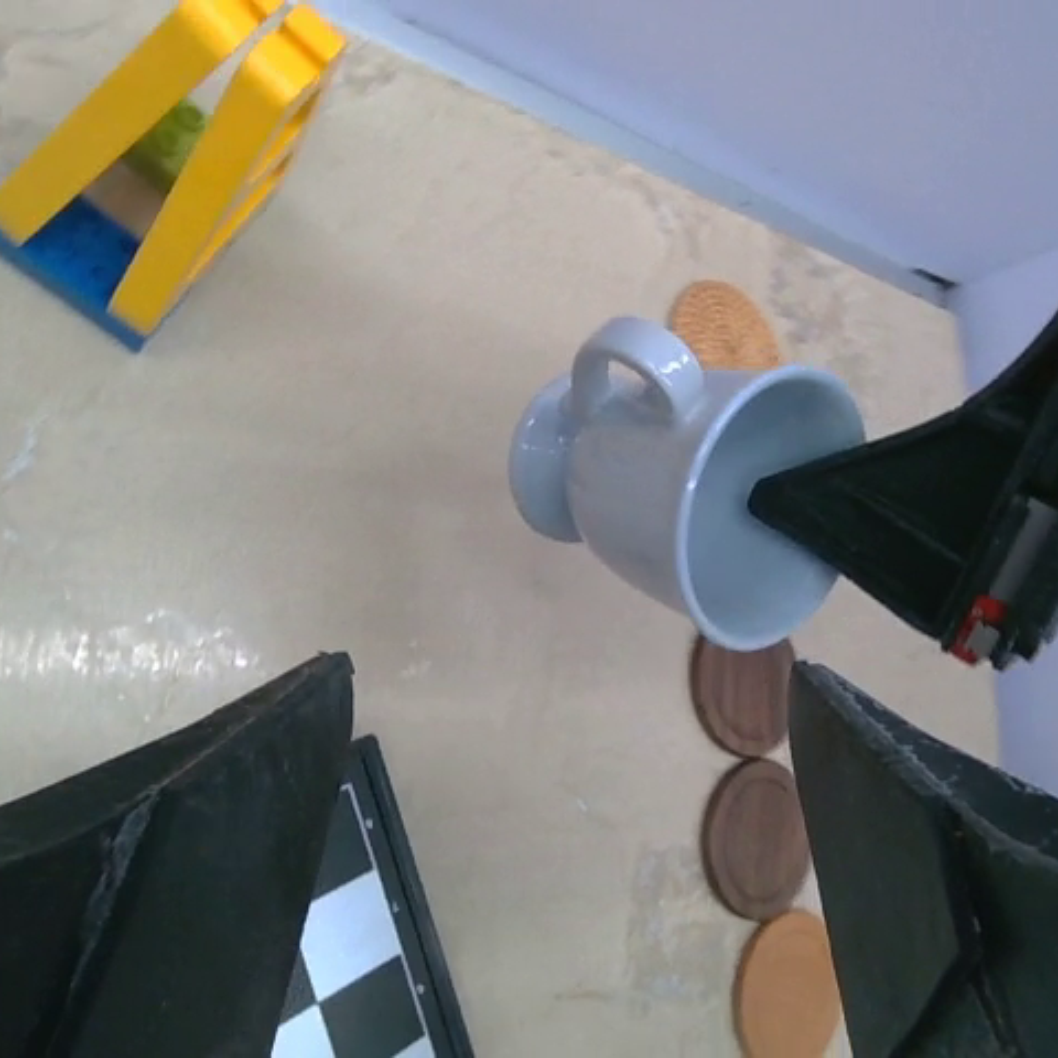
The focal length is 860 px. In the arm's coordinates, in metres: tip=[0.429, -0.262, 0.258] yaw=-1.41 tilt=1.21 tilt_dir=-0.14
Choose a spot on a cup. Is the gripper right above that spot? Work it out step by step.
Cup: at (642, 450)
Spot straight below the gripper: (202, 726)
Gap right in the image ≈ 0.060 m
Gap up in the image ≈ 0.070 m
Image right, in the arm's axes = (cos(yaw), sin(yaw)) = (cos(-1.41), sin(-1.41)) = (0.160, -0.987)
Image up, in the arm's axes = (-sin(yaw), cos(yaw)) = (0.987, 0.160)
Move = gap right × image right + gap up × image up = 0.060 × (0.160, -0.987) + 0.070 × (0.987, 0.160) = (0.079, -0.048) m
Target = tip + move = (0.429, -0.262) + (0.079, -0.048) = (0.508, -0.310) m
Distance to move = √(0.079² + (-0.048)²) = 0.092 m
Lined up (within 0.02 m)? 0.092 ≥ 0.02, so no
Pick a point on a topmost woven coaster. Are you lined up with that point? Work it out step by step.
Topmost woven coaster: at (717, 318)
Spot straight below the gripper: (202, 726)
Gap right in the image ≈ 0.276 m
Gap up in the image ≈ 0.262 m
Image right, in the arm's axes = (cos(yaw), sin(yaw)) = (cos(-1.41), sin(-1.41)) = (0.160, -0.987)
Image up, in the arm's axes = (-sin(yaw), cos(yaw)) = (0.987, 0.160)
Move = gap right × image right + gap up × image up = 0.276 × (0.160, -0.987) + 0.262 × (0.987, 0.160) = (0.303, -0.230) m
Target = tip + move = (0.429, -0.262) + (0.303, -0.230) = (0.732, -0.492) m
Distance to move = √(0.303² + (-0.230)²) = 0.380 m
Lined up (within 0.02 m)? 0.380 ≥ 0.02, so no
